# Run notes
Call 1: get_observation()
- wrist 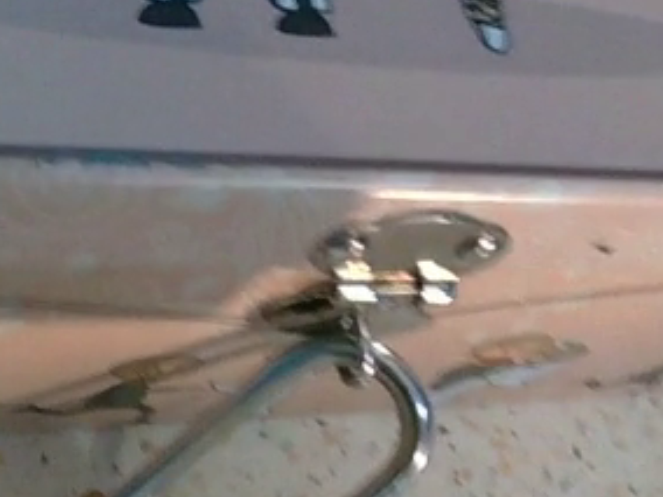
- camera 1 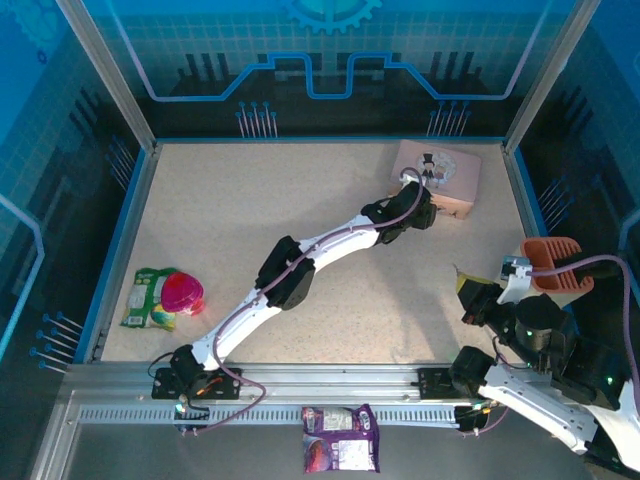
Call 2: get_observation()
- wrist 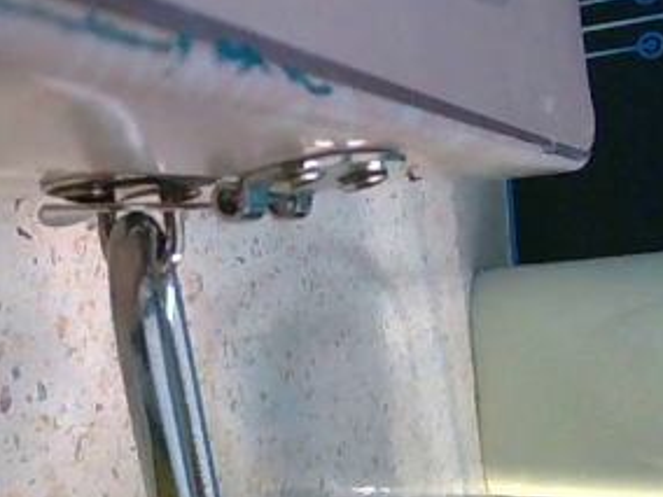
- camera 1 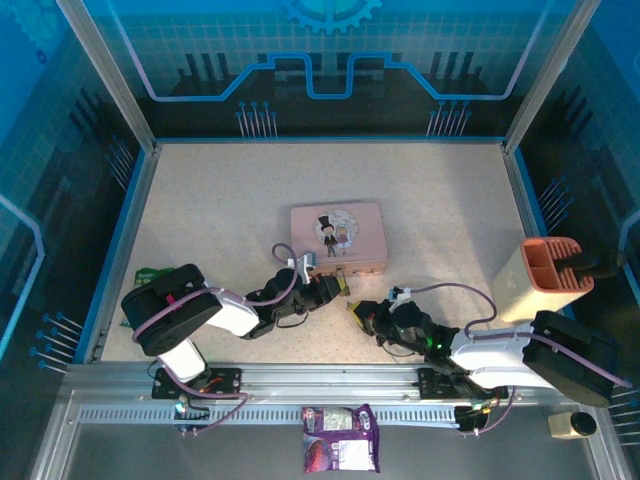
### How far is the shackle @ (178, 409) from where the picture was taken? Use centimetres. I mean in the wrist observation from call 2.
8.3 centimeters

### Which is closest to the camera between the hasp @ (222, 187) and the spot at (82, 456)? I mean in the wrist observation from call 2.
The hasp @ (222, 187)

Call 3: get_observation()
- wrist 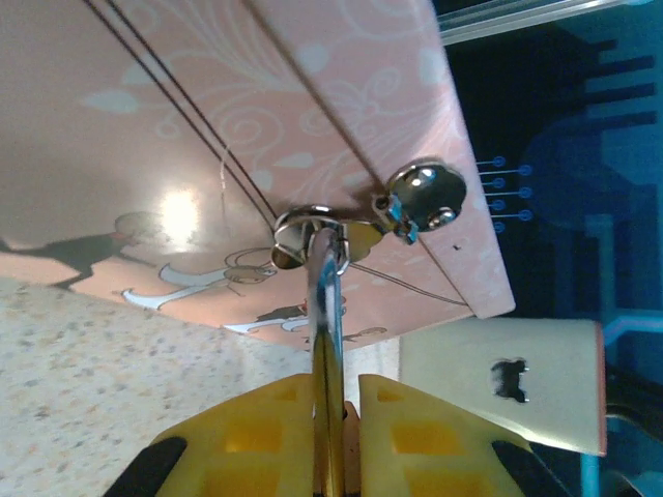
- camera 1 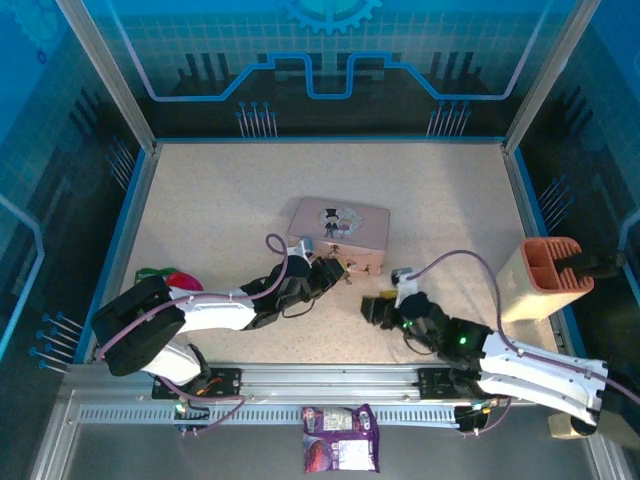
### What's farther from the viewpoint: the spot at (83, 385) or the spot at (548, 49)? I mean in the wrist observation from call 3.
The spot at (548, 49)

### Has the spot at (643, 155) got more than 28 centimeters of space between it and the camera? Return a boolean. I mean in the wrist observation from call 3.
True

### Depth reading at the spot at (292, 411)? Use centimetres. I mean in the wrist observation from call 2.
26.1 centimeters

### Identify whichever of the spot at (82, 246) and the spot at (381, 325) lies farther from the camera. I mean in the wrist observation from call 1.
The spot at (381, 325)

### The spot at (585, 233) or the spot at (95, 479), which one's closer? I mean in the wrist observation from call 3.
The spot at (95, 479)

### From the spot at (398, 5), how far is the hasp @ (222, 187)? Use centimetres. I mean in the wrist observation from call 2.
2.5 centimeters

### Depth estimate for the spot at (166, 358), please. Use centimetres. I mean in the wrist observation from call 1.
12.4 centimeters

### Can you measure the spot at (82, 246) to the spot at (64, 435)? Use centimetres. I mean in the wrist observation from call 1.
7.4 centimeters

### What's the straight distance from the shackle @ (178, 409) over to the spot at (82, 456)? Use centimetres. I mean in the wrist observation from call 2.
9.4 centimeters

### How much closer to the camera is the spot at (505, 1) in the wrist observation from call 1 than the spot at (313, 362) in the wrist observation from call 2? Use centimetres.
16.8 centimeters

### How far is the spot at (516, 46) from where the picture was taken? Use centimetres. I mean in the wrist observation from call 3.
67.2 centimeters

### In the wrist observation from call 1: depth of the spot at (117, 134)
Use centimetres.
8.3 centimeters

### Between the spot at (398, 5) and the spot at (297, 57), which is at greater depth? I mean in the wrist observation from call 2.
The spot at (398, 5)

